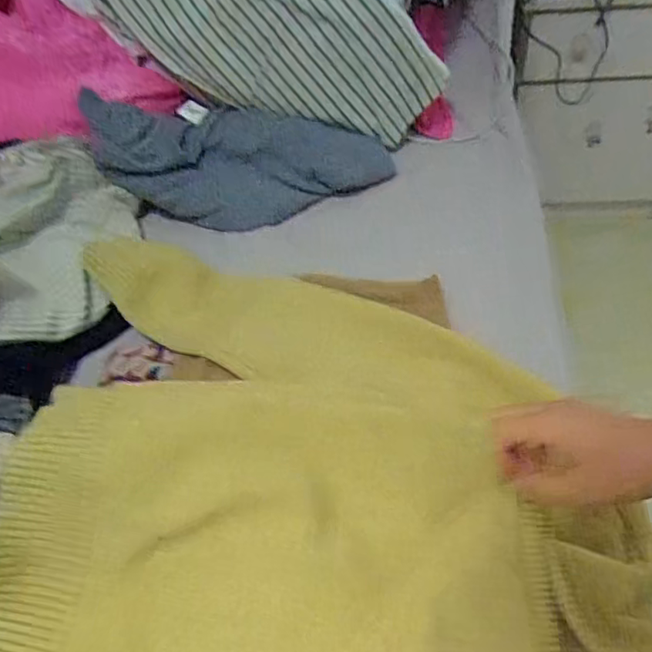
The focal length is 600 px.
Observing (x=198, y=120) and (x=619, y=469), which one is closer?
(x=619, y=469)

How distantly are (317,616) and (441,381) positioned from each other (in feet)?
0.830

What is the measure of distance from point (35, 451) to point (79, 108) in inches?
17.72

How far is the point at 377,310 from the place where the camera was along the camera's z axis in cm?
62.7

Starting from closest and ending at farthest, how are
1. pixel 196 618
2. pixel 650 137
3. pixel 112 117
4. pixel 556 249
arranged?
pixel 196 618
pixel 112 117
pixel 650 137
pixel 556 249

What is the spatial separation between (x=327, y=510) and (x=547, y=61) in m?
1.029

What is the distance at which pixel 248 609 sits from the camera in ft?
1.356

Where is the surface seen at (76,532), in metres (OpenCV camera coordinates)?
(-0.184, 0.152, 0.444)

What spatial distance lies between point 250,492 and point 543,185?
112.0 cm

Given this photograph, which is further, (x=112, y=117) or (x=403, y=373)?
(x=112, y=117)

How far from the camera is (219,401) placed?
48.4 centimetres

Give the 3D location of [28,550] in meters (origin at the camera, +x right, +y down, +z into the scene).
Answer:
(-0.216, 0.163, 0.437)

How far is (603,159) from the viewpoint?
4.308 ft

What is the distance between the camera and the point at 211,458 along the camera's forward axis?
0.461 meters

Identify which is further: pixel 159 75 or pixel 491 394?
pixel 159 75

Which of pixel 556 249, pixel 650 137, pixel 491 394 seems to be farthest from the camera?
pixel 556 249

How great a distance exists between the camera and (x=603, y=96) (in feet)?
3.948

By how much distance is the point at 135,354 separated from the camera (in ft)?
1.981

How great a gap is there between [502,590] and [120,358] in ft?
1.314

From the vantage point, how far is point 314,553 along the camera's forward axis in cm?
43.7

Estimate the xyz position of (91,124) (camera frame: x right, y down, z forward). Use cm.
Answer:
(-27.9, -24.0, 71.8)

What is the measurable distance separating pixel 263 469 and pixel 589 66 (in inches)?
42.65

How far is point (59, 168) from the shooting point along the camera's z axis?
707mm
